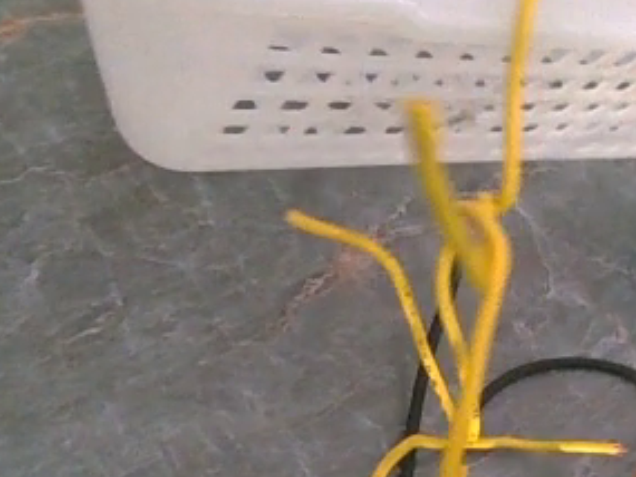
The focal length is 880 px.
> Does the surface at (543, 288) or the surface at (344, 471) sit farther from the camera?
The surface at (543, 288)
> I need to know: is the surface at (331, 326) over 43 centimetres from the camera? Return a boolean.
False
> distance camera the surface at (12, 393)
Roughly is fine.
20 centimetres
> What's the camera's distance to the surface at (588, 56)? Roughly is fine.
19 centimetres
